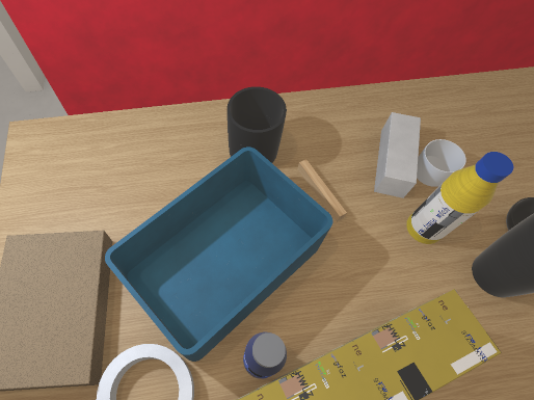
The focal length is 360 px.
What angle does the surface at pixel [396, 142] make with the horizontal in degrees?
0°
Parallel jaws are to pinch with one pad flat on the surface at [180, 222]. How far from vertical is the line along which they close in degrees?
89°
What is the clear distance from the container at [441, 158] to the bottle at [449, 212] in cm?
5 cm
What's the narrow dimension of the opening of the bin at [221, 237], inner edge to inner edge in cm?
14 cm
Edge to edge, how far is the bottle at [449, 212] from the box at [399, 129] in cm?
3 cm
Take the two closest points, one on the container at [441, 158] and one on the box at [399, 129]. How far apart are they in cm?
1 cm
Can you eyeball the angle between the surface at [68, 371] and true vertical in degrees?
90°
